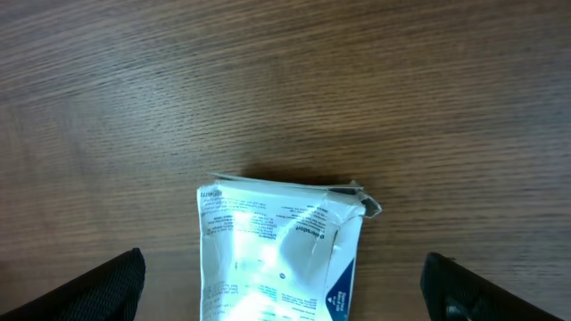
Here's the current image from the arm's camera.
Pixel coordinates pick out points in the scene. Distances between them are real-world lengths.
How far are the spot at pixel column 290, row 69 and the spot at pixel column 152, row 106 from each other? Reply in plain English. Best guess: 8.3cm.
dist the spot at pixel column 47, row 283 to the spot at pixel column 78, row 73? Reply in plain English. Roughly 14.7cm in a straight line.
How far are the spot at pixel column 54, row 120 and the spot at pixel column 239, row 39 from each other? Reply in plain English. They're about 12.9cm apart.
Measure how much further back the spot at pixel column 47, row 283 is relative to the spot at pixel column 239, row 39. Reply in plain English. About 4.5cm further away.
